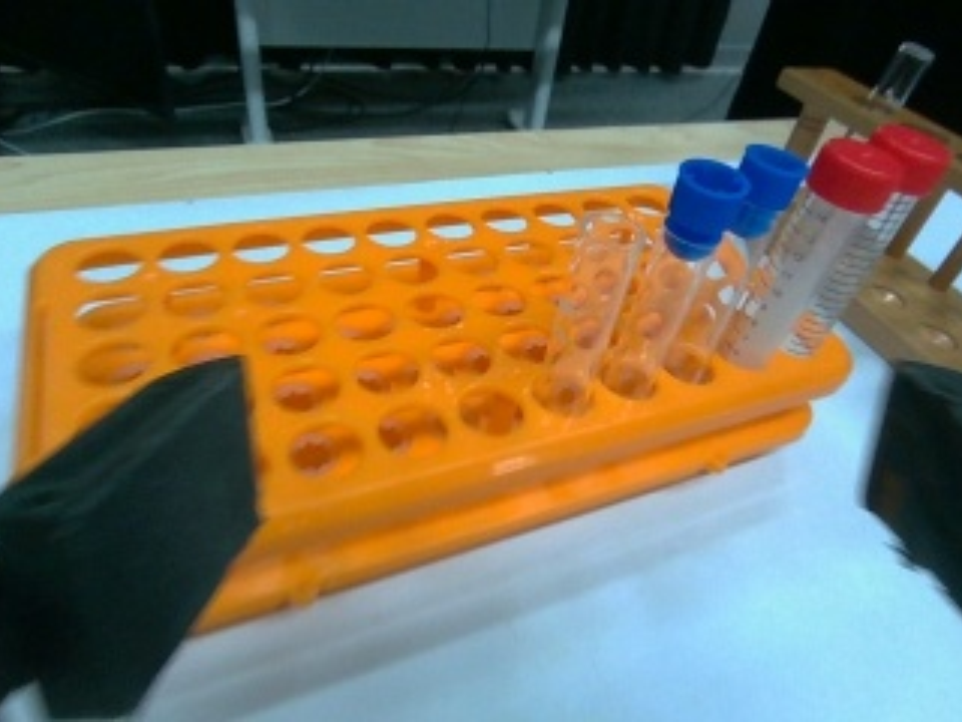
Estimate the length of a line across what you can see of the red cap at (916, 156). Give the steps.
True size ≈ 2.0 cm
Edges: (897, 124), (934, 186)
Size in the image = √((934 − 897)² + (186 − 124)²) = 72 px
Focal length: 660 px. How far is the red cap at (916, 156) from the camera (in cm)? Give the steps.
Distance from the camera = focal length × true size ÷ size in the image = 660 × 2.0 ÷ 72 = 18.3 cm
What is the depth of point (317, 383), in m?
0.179
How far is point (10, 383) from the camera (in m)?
0.221
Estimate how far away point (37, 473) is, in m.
0.062
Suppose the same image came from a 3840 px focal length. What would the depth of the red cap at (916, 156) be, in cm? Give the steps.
Distance from the camera = focal length × true size ÷ size in the image = 3840 × 2.0 ÷ 72 = 106.7 cm
